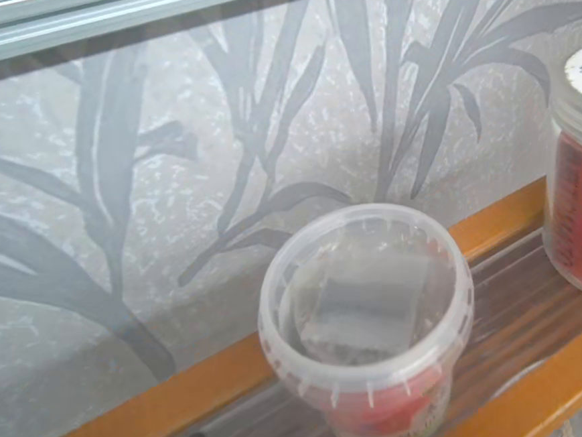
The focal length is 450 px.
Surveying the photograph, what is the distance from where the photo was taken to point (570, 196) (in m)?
0.169

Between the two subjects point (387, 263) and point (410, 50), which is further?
point (410, 50)

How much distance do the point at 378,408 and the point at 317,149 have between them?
1.242 ft

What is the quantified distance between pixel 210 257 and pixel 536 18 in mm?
459

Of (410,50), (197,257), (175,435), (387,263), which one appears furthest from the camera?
(197,257)

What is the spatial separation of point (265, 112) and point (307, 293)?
1.052 feet

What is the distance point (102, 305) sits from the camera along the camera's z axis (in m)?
0.498

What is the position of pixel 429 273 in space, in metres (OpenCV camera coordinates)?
(0.045, 0.017, 0.141)

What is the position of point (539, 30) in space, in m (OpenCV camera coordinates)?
(0.307, -0.222, 0.501)

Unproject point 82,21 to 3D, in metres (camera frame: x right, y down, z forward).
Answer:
(-0.126, -0.118, 0.336)

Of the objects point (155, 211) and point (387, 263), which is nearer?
point (387, 263)

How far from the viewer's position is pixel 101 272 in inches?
18.91

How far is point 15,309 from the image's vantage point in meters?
0.472

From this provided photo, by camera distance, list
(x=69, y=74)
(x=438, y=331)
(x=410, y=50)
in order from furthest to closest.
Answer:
(x=410, y=50) → (x=69, y=74) → (x=438, y=331)

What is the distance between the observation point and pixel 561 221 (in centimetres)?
18.2

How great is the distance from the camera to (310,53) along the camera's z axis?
0.433m

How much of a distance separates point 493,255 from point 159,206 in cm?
33.0

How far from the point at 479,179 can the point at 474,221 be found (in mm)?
403

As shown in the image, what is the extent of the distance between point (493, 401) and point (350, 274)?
0.252 ft

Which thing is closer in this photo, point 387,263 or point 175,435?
point 387,263

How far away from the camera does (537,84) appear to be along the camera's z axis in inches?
21.49

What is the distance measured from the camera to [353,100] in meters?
0.472

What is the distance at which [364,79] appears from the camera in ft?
1.517
